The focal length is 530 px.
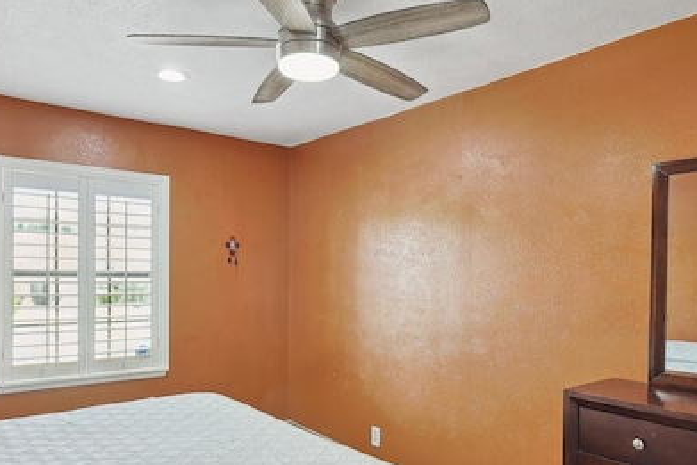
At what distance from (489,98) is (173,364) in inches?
108

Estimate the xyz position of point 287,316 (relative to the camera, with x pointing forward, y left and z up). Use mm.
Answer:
(4435, 521, -722)

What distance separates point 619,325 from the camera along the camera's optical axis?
2.43 metres

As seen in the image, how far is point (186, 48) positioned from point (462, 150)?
1.62 m

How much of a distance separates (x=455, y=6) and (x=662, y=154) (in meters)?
1.25

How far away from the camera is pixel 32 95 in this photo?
3.17 m

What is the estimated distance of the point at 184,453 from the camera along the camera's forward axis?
2.02 m

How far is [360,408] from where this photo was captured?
146 inches

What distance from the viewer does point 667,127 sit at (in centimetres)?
237

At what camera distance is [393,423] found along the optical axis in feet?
11.4

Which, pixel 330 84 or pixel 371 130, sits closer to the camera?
pixel 330 84

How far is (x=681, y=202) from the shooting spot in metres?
2.29

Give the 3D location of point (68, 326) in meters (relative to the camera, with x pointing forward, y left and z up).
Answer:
(3.30, 1.82, -0.62)

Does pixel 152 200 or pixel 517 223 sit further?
pixel 152 200

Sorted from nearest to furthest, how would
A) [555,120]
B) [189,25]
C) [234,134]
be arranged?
[189,25] → [555,120] → [234,134]

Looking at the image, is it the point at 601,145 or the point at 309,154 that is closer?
the point at 601,145

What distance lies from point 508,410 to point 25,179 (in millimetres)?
3155

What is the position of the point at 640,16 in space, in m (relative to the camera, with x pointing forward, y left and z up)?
(2.34, -1.19, 0.87)

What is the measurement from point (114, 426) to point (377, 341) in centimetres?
183

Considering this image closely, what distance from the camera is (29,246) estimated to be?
10.5 feet

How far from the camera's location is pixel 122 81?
2.94 m

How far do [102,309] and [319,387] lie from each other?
1719mm

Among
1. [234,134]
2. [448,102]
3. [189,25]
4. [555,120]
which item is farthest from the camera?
[234,134]
